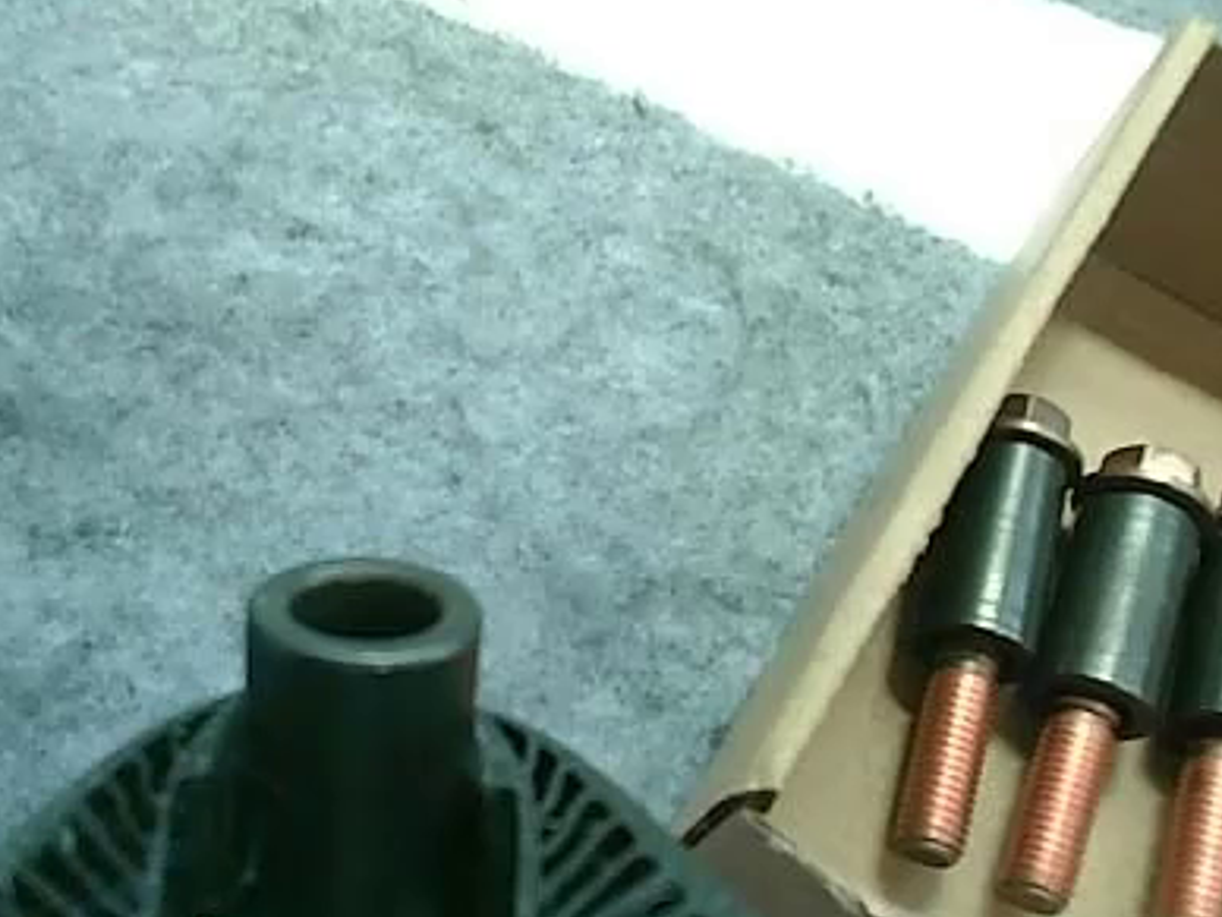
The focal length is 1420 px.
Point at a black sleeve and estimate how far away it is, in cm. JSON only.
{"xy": [360, 792], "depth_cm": 10.7}
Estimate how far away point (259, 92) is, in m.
0.260
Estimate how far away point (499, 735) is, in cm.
12.0
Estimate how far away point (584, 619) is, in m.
0.217
